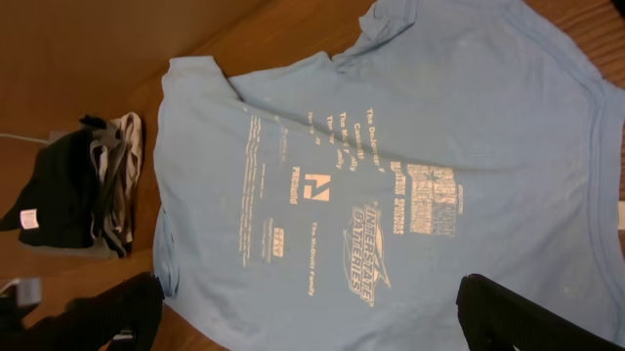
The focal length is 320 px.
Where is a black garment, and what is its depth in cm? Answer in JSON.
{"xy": [60, 193], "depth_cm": 56.7}
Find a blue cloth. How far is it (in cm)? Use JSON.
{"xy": [383, 170], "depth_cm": 41.4}
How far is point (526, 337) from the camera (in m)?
0.067
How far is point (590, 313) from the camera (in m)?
0.293
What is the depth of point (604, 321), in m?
0.287
